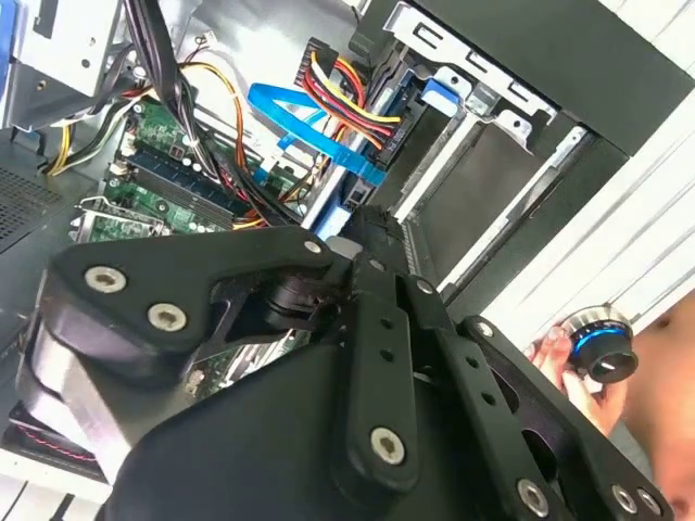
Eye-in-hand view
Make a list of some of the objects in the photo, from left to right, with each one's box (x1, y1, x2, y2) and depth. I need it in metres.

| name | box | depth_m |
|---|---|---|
| green circuit board | [89, 176, 226, 242] | 0.383 |
| black cable bundle | [125, 0, 299, 226] | 0.205 |
| green circuit board | [135, 100, 296, 194] | 0.342 |
| blue flat cable | [249, 84, 386, 187] | 0.208 |
| multicolored wire bundle | [303, 51, 401, 150] | 0.197 |

